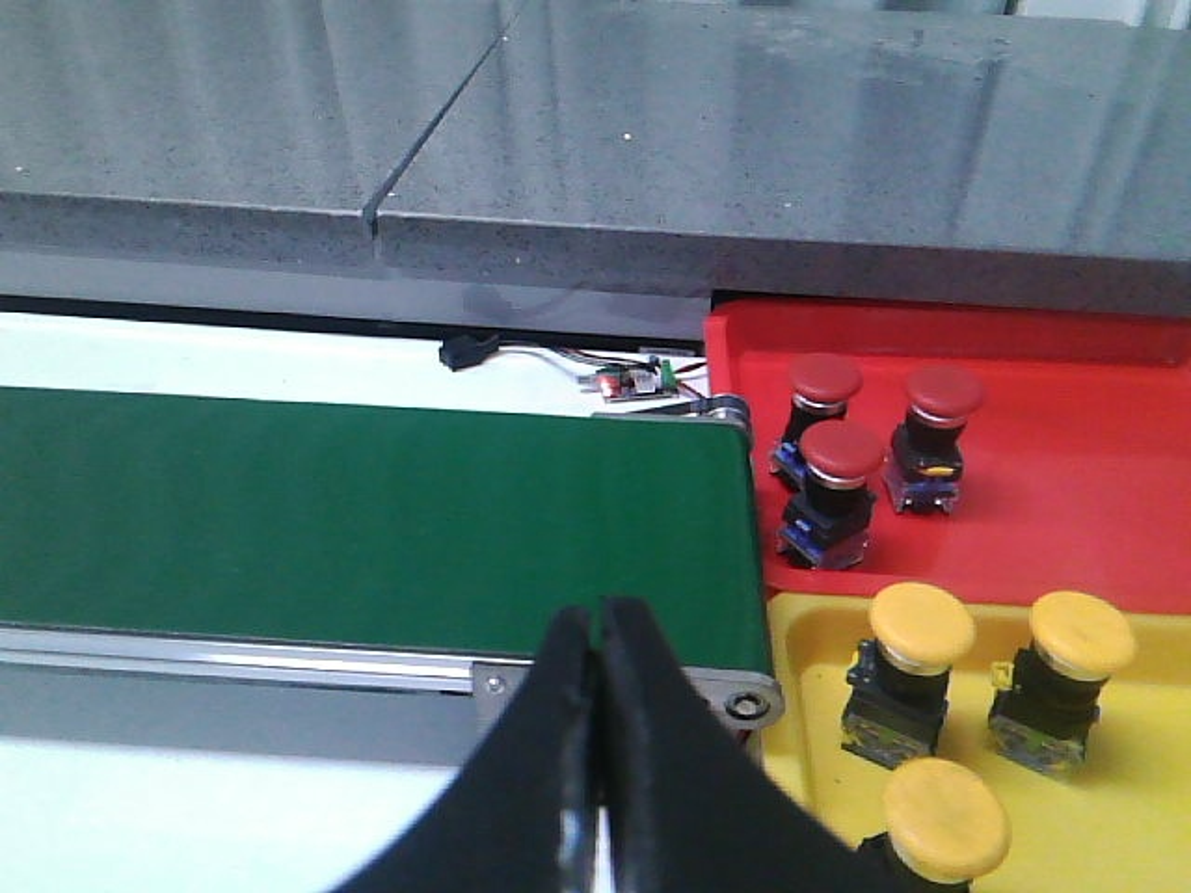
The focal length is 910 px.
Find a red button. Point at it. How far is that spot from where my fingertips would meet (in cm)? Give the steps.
Where the fingertips would meet: at (613, 676), depth ≈ 11.7 cm
Red button: at (825, 376), depth ≈ 46.4 cm
Forward = object depth − fingertip depth = 46.4 − 11.7 = 34.7 cm
Right of the fingertips ≈ 11.6 cm
Down from the fingertips ≈ -5.6 cm
Distance = √(forward² + right² + down²) = √(34.7² + 11.6² + (-5.6)²) = 37.0 cm
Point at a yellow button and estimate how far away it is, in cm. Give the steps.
Position in the image: (944, 819)
Opposite edges: (892, 844), (992, 794)
Span in pixels = √((992 − 892)² + (844 − 794)²) = 112 px
True span ≈ 3.5 cm
Depth = focal length × true span ÷ span in pixels = 910 × 3.5 ÷ 112 = 28.4 cm
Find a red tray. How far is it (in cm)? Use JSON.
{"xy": [1076, 445], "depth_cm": 53.6}
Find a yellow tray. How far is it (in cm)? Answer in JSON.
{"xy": [1106, 828], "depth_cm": 35.5}
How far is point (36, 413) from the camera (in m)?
0.45
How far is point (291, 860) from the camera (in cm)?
34.7
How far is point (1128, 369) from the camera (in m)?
0.59
